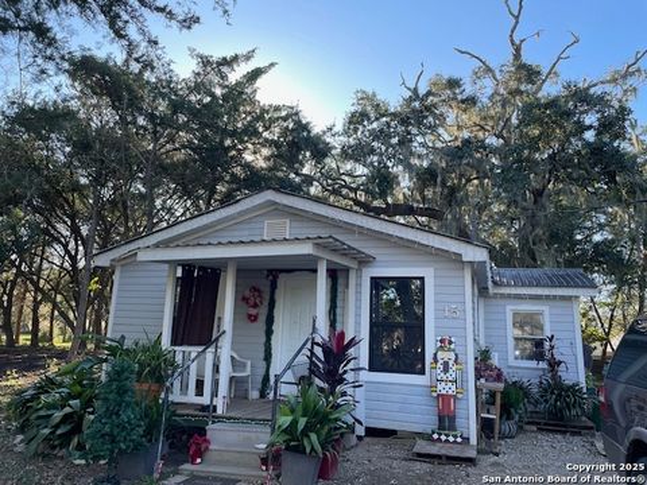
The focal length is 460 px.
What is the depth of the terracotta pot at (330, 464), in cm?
473.8
